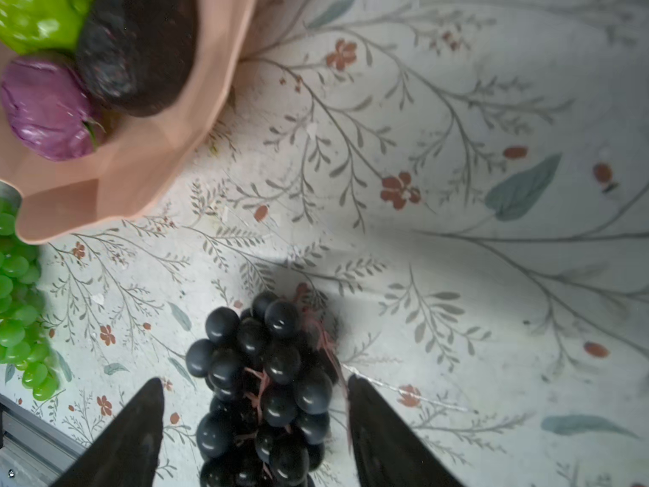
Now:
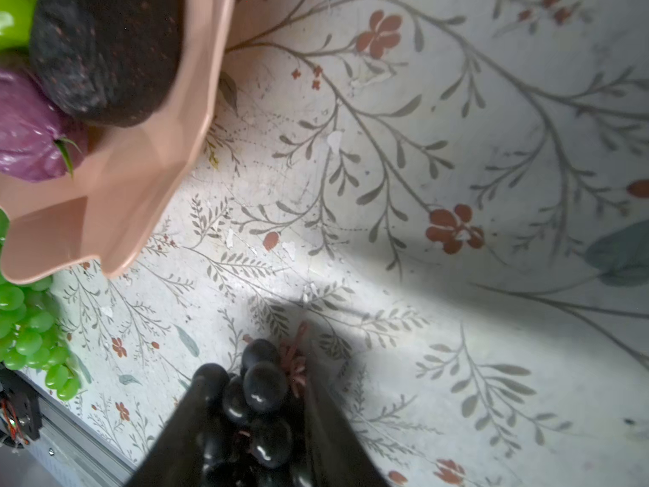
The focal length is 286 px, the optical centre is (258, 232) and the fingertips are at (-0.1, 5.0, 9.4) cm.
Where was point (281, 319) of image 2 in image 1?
[268, 281]
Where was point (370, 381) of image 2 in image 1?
[343, 325]
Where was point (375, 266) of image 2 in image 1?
[344, 225]
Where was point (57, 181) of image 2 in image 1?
[74, 163]
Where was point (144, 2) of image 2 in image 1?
[172, 19]
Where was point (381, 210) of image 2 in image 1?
[348, 180]
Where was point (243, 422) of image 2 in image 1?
[255, 353]
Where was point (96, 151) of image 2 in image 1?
[108, 143]
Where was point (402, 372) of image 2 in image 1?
[368, 313]
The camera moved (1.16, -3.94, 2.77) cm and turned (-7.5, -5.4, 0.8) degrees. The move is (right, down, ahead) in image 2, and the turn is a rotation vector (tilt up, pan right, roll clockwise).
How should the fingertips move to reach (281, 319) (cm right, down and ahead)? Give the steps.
Same point in image 1: (268, 281)
Lens distortion: small
Without the rotation = (268, 281) rotated by (7.5, 5.4, -0.8) degrees = (295, 243)
Disparity in y = 243 - 319 = -76 px
Pixels from centre = 243 - 232 = 11 px
Depth = (focal length * move down - pixels from centre * move ahead) / disparity = (286 * (-3.94) - 11 * 2.77) / (-76) = (-1126.84 - 30.47) / (-76) = -1157.31 / (-76) = 15.2 cm
Right of the camera ~ 1.2 cm
Down from the camera ~ 4.4 cm
From the fingertips = (right, down, depth) - fingertips = (1.2, 4.4, 15.2) - (-0.1, 5.0, 9.4) = (1.3, -0.6, 5.8) cm
Is that point where the fingertips would close? no
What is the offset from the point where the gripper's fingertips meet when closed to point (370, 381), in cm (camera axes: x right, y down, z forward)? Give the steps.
Same point in image 1: (343, 325)
Lens distortion: small
Without the rotation = (343, 325) rotated by (7.5, 5.4, -0.8) degrees = (371, 286)
Disparity in y = 286 - 381 = -95 px
Pixels from centre = 286 - 232 = 54 px
Depth = (focal length * move down - pixels from centre * move ahead) / disparity = (286 * (-3.94) - 54 * 2.77) / (-95) = (-1126.84 - 149.58) / (-95) = -1276.42 / (-95) = 13.4 cm
Right of the camera ~ 5.3 cm
Down from the camera ~ 6.6 cm
From the fingertips = (right, down, depth) - fingertips = (5.3, 6.6, 13.4) - (-0.1, 5.0, 9.4) = (5.4, 1.6, 4.0) cm
Is that point where the fingertips would close? no
